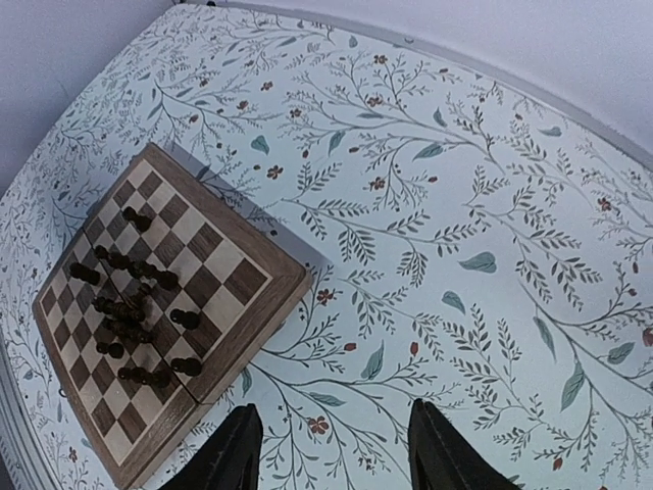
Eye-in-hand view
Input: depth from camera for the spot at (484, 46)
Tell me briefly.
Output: Looks like 34.5 cm.
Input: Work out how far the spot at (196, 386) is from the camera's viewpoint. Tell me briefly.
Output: The depth is 25.6 cm.
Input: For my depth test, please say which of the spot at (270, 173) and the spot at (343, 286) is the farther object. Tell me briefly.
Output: That would be the spot at (270, 173).
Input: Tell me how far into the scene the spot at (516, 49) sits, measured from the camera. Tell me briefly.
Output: 31.3 cm.
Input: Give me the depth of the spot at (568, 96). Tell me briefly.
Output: That's 30.7 cm.
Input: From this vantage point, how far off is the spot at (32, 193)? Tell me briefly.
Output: Depth: 49.7 cm.
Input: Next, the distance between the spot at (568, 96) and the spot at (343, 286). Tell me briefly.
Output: About 33.2 cm.
